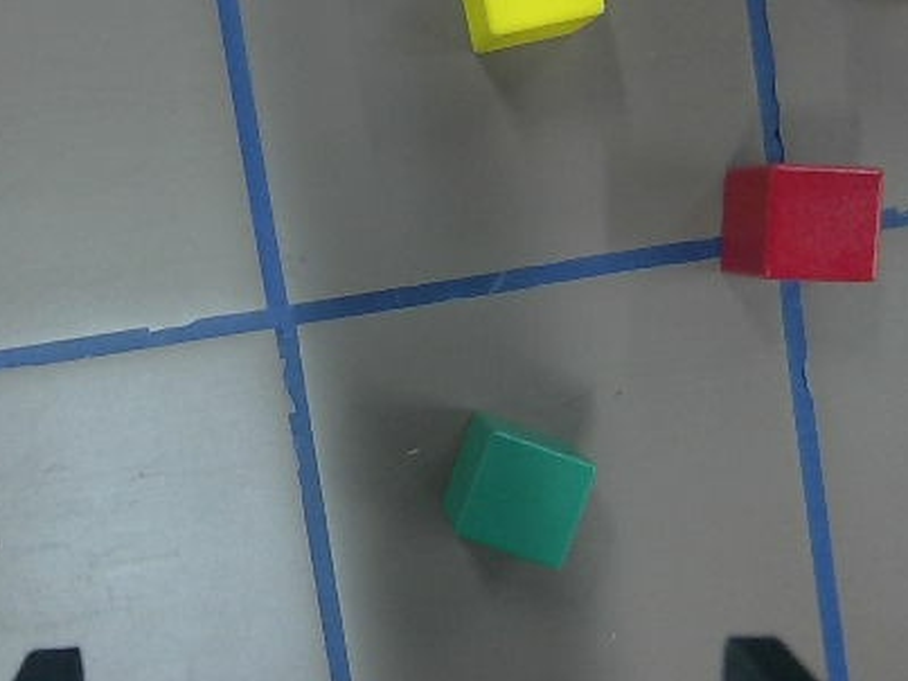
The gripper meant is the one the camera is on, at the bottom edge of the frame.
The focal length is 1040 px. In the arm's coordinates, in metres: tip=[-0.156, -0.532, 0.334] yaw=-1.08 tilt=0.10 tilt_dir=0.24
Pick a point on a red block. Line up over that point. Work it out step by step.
Red block: pixel (796, 219)
Where the gripper would land: (330, 401)
Error right in the image: about 0.199 m
Error up in the image: about 0.080 m
Image right, in the arm's axes = (cos(yaw), sin(yaw)) = (cos(-1.08), sin(-1.08)) = (0.471, -0.882)
Image up, in the arm's axes = (-sin(yaw), cos(yaw)) = (0.882, 0.471)
Move = error right * image right + error up * image up = 0.199 * (0.471, -0.882) + 0.080 * (0.882, 0.471) = (0.164, -0.138) m
Goal = tip + move = (-0.156, -0.532) + (0.164, -0.138) = (0.008, -0.670) m
Distance to move = sqrt(0.164^2 + (-0.138)^2) = 0.214 m
Already lined up (within 0.02 m)? 0.214 >= 0.02, so no
